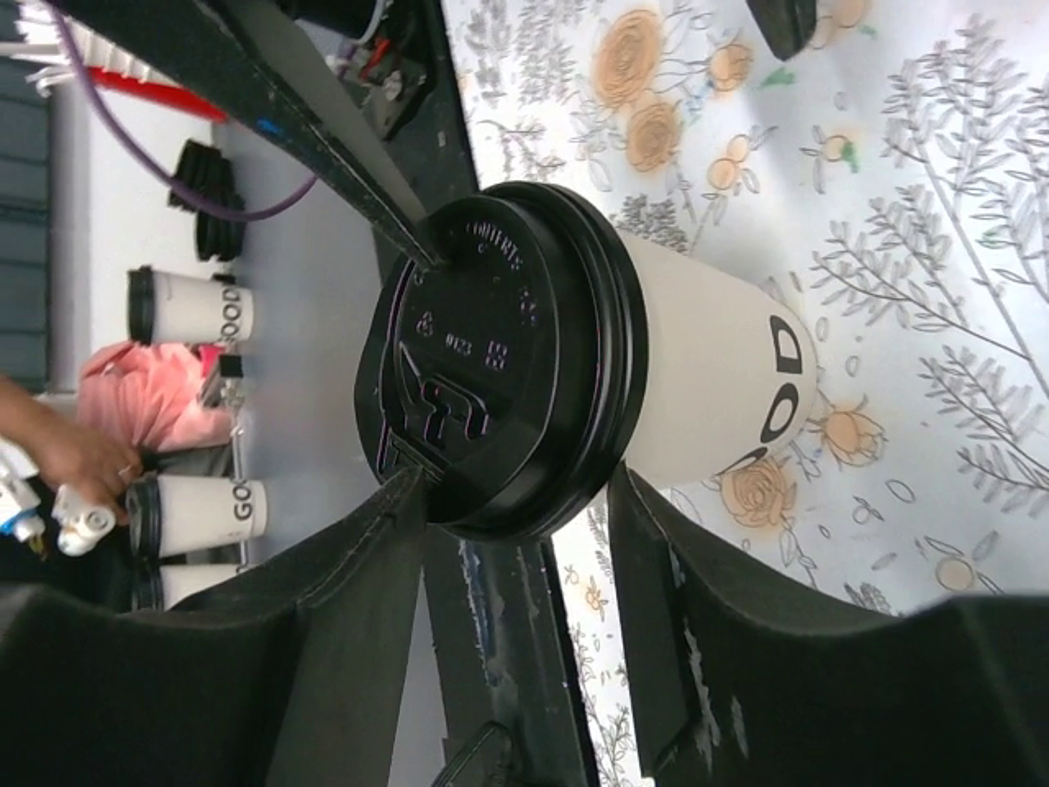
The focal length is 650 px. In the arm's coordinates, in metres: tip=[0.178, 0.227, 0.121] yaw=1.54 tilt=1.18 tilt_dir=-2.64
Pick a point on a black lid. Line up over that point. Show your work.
Black lid: pixel (504, 369)
Spot straight below the gripper: (519, 483)
Offset right in the image ≈ 0.006 m (as if seen from straight overhead; perspective puts the point's pixel left of the landing spot)
Offset up in the image ≈ 0.025 m
Image right, in the arm's axes = (cos(yaw), sin(yaw)) = (cos(1.54), sin(1.54)) = (0.031, 1.000)
Image up, in the arm's axes = (-sin(yaw), cos(yaw)) = (-1.000, 0.031)
Move = offset right × image right + offset up × image up = 0.006 × (0.031, 1.000) + 0.025 × (-1.000, 0.031) = (-0.025, 0.007) m
New position = tip + move = (0.178, 0.227) + (-0.025, 0.007) = (0.153, 0.234) m
Length of the move = √((-0.025)² + 0.007²) = 0.026 m
Lined up to begin with (within 0.02 m)? 0.026 ≥ 0.02, so no
